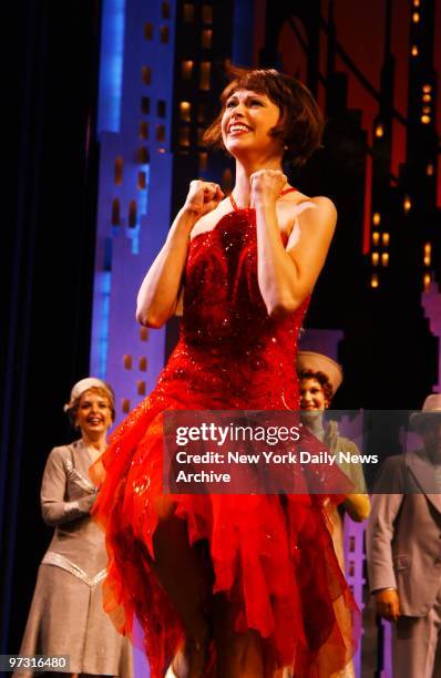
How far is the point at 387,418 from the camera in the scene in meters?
7.82

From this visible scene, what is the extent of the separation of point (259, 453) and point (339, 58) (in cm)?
474

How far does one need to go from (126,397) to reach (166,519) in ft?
14.9

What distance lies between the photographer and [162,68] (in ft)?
26.4

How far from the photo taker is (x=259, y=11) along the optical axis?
8047 mm

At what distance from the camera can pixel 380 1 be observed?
26.3 feet

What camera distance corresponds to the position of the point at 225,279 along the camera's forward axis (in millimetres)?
3721

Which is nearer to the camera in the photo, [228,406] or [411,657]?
[228,406]

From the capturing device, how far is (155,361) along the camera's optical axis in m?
7.97

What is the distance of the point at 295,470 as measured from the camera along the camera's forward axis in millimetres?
3605

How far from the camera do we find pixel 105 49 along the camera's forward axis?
801 cm

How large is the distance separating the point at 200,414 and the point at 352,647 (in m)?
0.59

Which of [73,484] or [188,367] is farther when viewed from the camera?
[73,484]

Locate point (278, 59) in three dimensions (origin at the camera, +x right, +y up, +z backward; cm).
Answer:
(23, 109, -803)

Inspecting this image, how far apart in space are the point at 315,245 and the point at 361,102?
4.55 meters

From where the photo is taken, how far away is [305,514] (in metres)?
3.57

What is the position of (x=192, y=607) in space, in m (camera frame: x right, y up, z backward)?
(-0.05, -0.46, -3.52)

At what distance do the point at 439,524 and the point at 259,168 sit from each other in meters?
3.19

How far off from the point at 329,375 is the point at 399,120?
1596 millimetres

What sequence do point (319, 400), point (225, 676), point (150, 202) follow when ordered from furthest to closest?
point (150, 202) → point (319, 400) → point (225, 676)

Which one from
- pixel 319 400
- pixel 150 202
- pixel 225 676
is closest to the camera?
pixel 225 676

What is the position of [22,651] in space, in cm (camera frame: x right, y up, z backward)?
(-69, -109, -720)

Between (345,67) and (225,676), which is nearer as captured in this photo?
(225,676)
